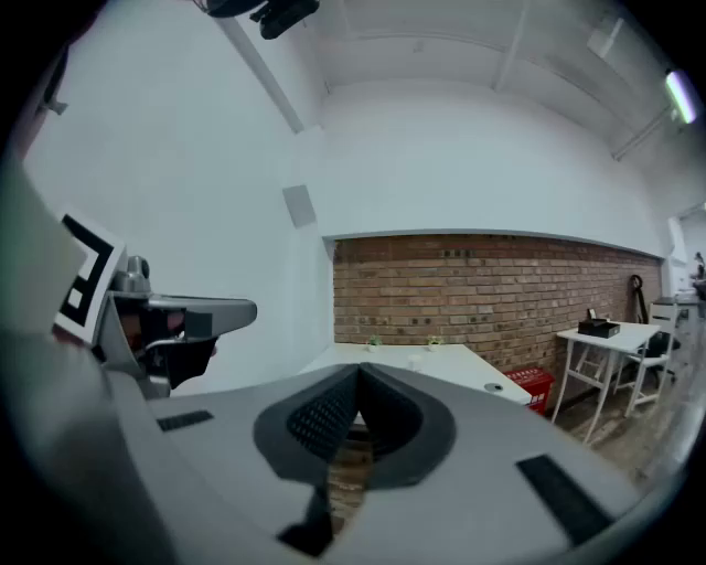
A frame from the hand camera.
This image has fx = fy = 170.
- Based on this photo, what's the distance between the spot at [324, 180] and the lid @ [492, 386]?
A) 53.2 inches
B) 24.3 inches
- A
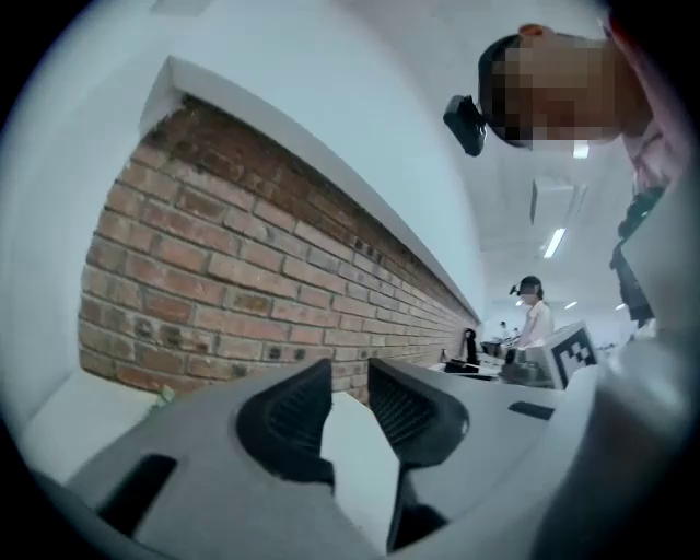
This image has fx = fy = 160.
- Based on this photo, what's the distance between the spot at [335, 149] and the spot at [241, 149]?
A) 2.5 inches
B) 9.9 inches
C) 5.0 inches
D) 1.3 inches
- B
